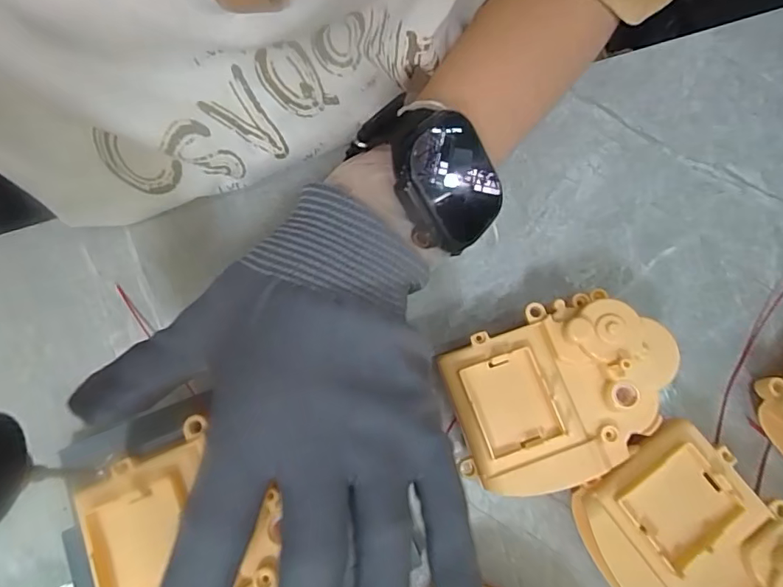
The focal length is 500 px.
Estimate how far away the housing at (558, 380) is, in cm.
22.8
